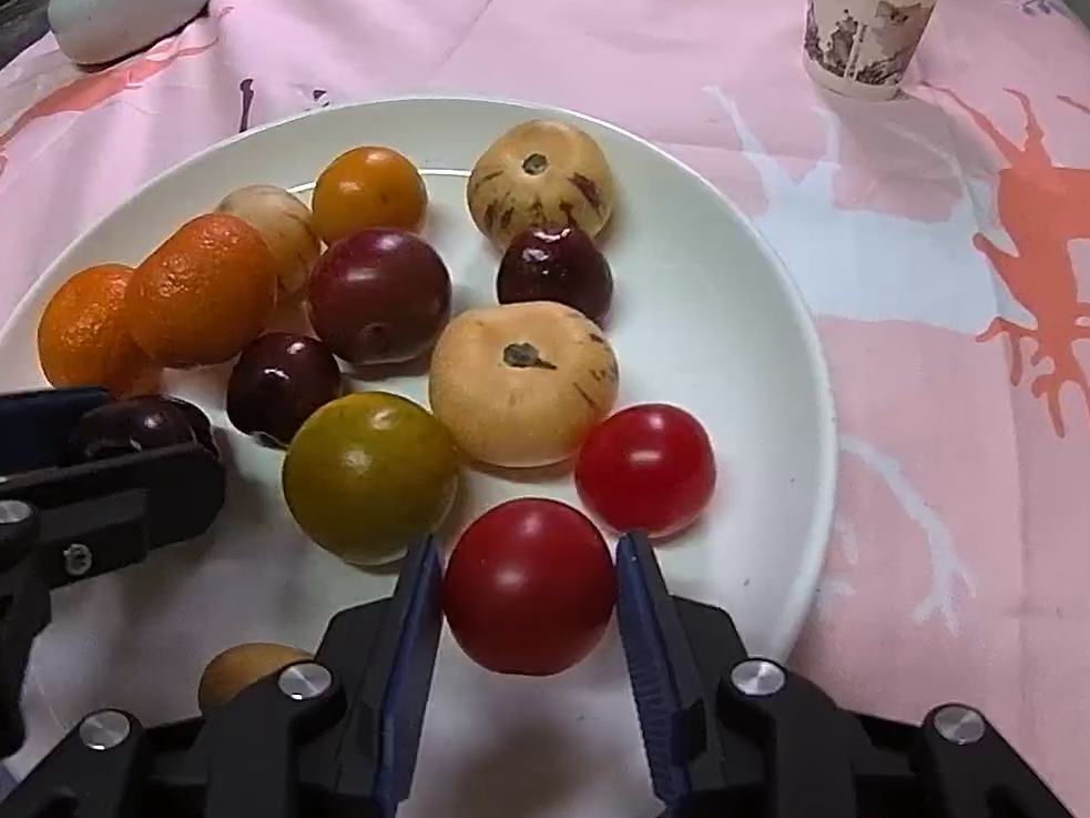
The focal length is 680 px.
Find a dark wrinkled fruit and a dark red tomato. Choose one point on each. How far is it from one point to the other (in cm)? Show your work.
Dark wrinkled fruit: pixel (285, 372), depth ≈ 17.0 cm
Dark red tomato: pixel (531, 573), depth ≈ 11.3 cm
Offset in the image plane ≈ 7.3 cm
Depth offset = 17.0 - 11.3 = 5.7 cm
Total distance = √(offset in the image plane² + depth offset²) = √(7.3² + 5.7²) = 9.3 cm
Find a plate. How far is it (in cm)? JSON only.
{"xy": [531, 783], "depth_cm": 12.4}
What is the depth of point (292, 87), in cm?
30.8
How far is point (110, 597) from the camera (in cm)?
15.8
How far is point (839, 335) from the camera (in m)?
0.197
